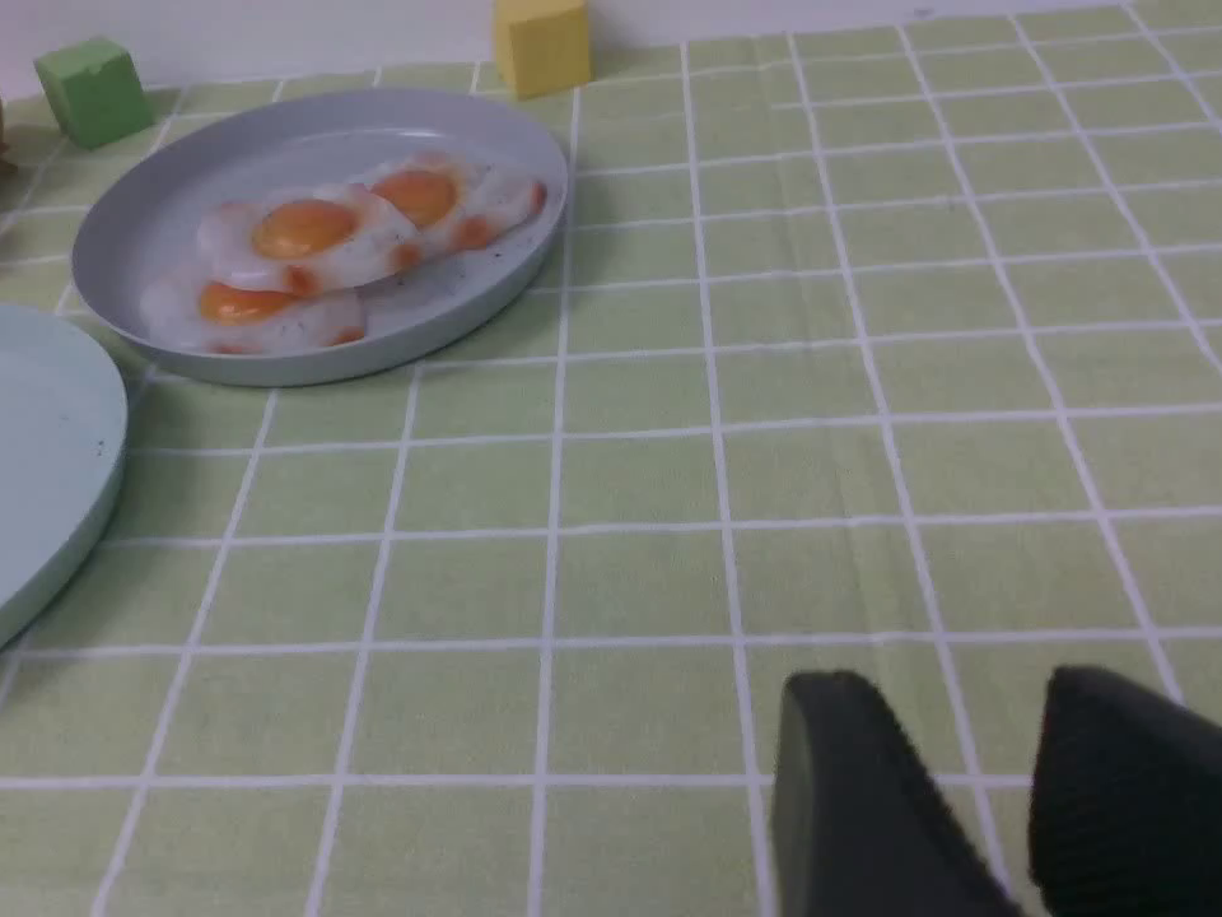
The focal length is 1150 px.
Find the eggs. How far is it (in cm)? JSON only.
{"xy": [301, 234], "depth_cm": 41.1}
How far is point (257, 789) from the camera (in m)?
0.273
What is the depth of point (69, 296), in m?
0.441
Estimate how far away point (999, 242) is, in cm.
39.0
